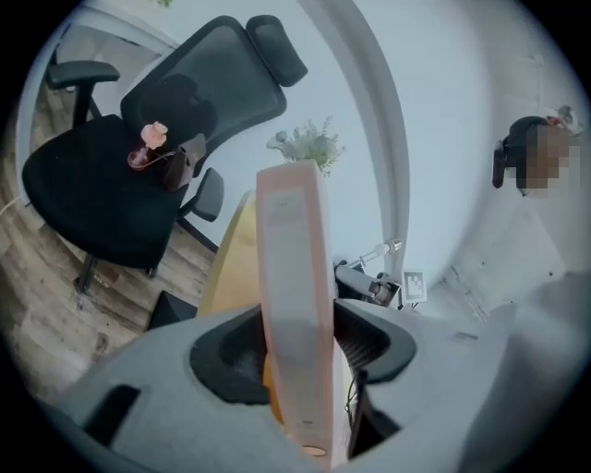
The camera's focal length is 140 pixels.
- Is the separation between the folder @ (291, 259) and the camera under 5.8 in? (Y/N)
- Y
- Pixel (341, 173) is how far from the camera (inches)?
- It's 30.8 in away.
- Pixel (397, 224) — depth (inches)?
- Roughly 43.6 in from the viewpoint.
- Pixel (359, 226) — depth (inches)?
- Its depth is about 42.9 in.
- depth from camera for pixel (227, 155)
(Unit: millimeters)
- Around 611 mm.
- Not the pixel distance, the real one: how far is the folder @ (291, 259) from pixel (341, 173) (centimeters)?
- About 83.4 cm apart.
